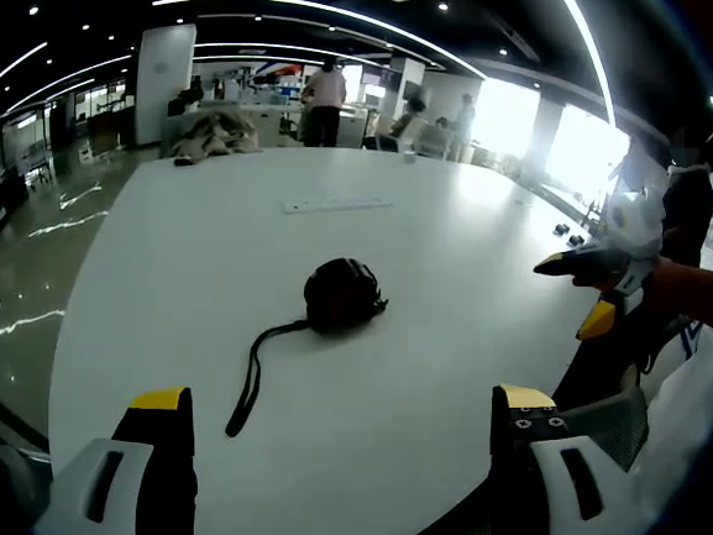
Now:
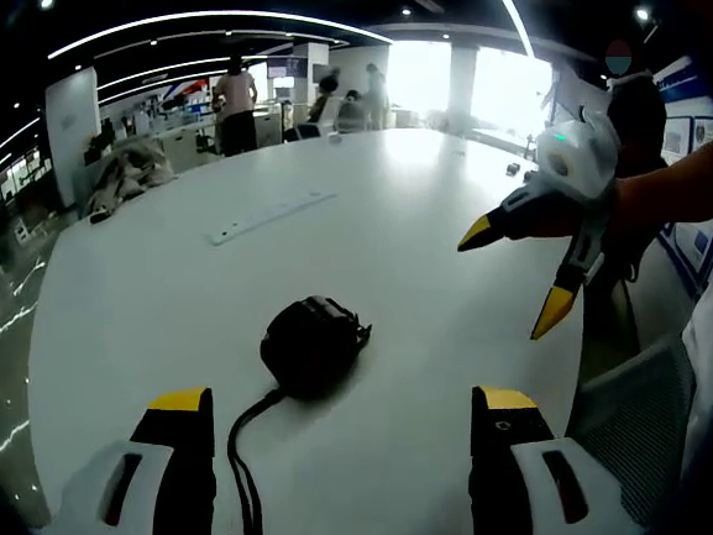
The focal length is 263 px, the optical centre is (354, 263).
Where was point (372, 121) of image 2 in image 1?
[450, 151]
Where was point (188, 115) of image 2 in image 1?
[277, 95]
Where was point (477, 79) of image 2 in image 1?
[557, 135]
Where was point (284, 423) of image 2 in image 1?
[302, 344]
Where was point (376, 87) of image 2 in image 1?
[463, 119]
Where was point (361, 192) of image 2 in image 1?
[417, 209]
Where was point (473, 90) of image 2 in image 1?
[552, 146]
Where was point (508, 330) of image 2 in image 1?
[496, 346]
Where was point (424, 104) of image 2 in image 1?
[503, 147]
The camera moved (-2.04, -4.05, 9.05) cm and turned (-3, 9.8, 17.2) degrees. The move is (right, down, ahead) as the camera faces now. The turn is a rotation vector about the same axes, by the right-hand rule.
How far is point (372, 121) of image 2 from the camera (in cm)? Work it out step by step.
In image 1: (450, 151)
Lens distortion: too large to triangulate
Depth by eye ≈ 361.8 cm
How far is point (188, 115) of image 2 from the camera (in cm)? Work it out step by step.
In image 1: (277, 95)
Lens distortion: too large to triangulate
Depth by eye ≈ 335.7 cm
